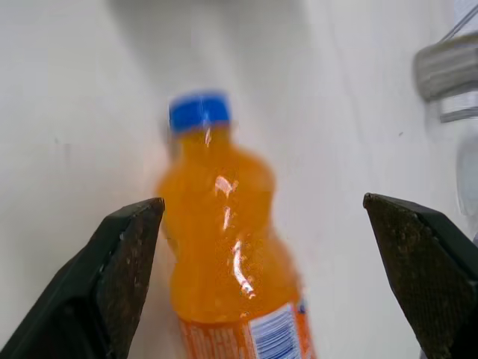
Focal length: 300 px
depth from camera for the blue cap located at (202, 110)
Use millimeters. 137 mm
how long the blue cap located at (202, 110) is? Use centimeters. 2.9 cm
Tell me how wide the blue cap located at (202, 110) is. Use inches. 0.7 in
